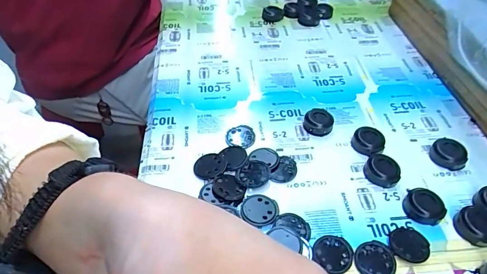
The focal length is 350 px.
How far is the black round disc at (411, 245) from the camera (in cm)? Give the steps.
Endpoints: (388, 245), (429, 245)
Actual span ≈ 3.2 cm
Apparent span = 429 - 388 = 41 px
Distance from the camera = focal length · actual span / apparent span = 350 · 3.2 / 41 = 27.3 cm
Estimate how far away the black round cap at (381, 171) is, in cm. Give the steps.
Endpoints: (363, 171), (400, 171)
Actual span ≈ 3.4 cm
Apparent span = 400 - 363 = 37 px
Distance from the camera = focal length · actual span / apparent span = 350 · 3.4 / 37 = 32.2 cm
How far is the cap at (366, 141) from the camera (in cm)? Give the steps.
Endpoints: (350, 141), (385, 141)
Actual span ≈ 3.4 cm
Apparent span = 385 - 350 = 35 px
Distance from the camera = focal length · actual span / apparent span = 350 · 3.4 / 35 = 34.0 cm
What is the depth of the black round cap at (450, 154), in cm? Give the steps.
Endpoints: (431, 146), (467, 161)
Actual span ≈ 3.7 cm
Apparent span = √((467 - 431)² + (161 - 146)²) = 39 px
Distance from the camera = focal length · actual span / apparent span = 350 · 3.7 / 39 = 33.2 cm
